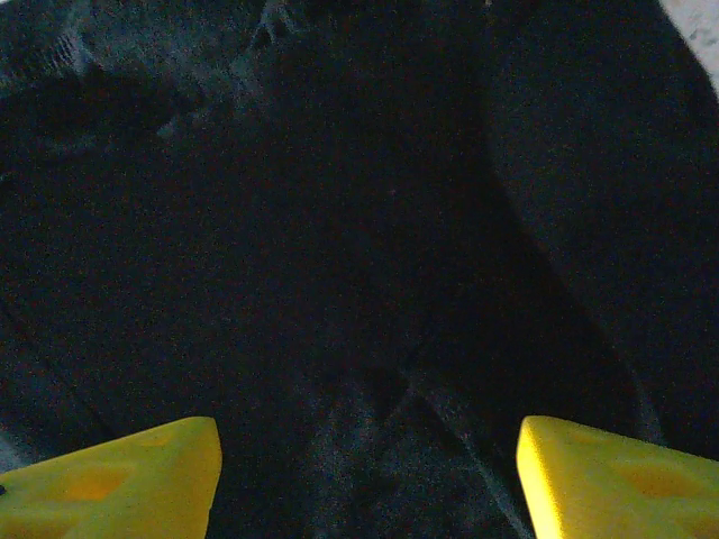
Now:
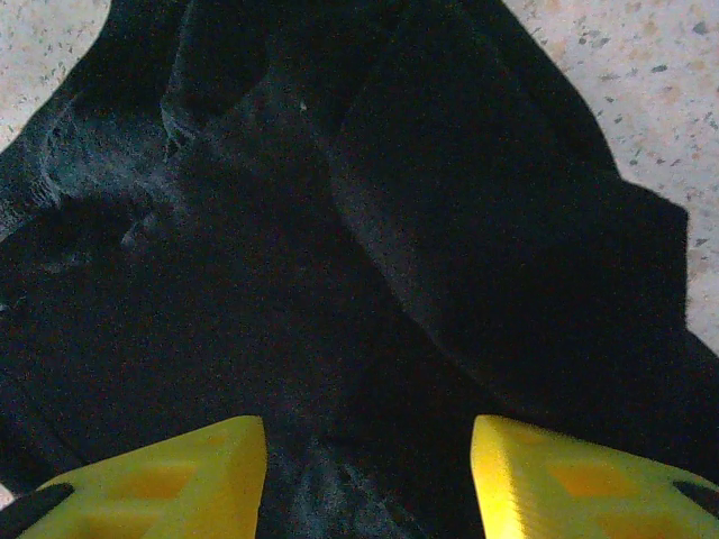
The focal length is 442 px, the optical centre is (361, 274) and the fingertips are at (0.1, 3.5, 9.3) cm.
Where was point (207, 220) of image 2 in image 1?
[286, 122]
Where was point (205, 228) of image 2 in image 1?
[278, 131]
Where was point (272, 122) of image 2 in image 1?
[414, 28]
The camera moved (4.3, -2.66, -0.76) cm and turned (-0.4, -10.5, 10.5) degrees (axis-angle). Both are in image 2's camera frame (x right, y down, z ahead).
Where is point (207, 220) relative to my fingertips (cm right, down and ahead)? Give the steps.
Same point in image 1: (286, 122)
Lens distortion: small
Without the rotation = (286, 122) rotated by (0.4, 10.5, -10.5) degrees = (341, 130)
Disparity in x = 341 − 207 = 134 px
Pixels from centre = 341 − 361 = -20 px
Depth = (focal length × move right − pixels from centre × move ahead) / disparity = (442 × 4.3 − (-20) × (-0.76)) / 134 = (1900.6 − 15.2) / 134 = 1885.4 / 134 = 14.1 cm
Right of the camera = (x − centre x) × depth / focal length = (207 − 361) × 14.1 / 442 = -4.9 cm
Down from the camera = (y − centre y) × depth / focal length = (220 − 274) × 14.1 / 442 = -1.7 cm
Offset = (right, down, depth) − fingertips = (-4.9, -1.7, 14.1) − (0.1, 3.5, 9.3) = (-5.0, -5.2, 4.8) cm
Between the fingers? no
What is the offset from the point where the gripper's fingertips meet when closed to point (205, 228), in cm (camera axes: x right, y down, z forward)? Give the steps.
Same point in image 1: (278, 131)
Lens distortion: small
Without the rotation = (278, 131) rotated by (0.4, 10.5, -10.5) degrees = (335, 141)
Disparity in x = 335 − 205 = 130 px
Pixels from centre = 335 − 361 = -26 px
Depth = (focal length × move right − pixels from centre × move ahead) / disparity = (442 × 4.3 − (-26) × (-0.76)) / 130 = (1900.6 − 19.76) / 130 = 1880.84 / 130 = 14.5 cm
Right of the camera = (x − centre x) × depth / focal length = (205 − 361) × 14.5 / 442 = -5.1 cm
Down from the camera = (y − centre y) × depth / focal length = (228 − 274) × 14.5 / 442 = -1.5 cm
Offset = (right, down, depth) − fingertips = (-5.1, -1.5, 14.5) − (0.1, 3.5, 9.3) = (-5.2, -5.0, 5.2) cm
Between the fingers? no
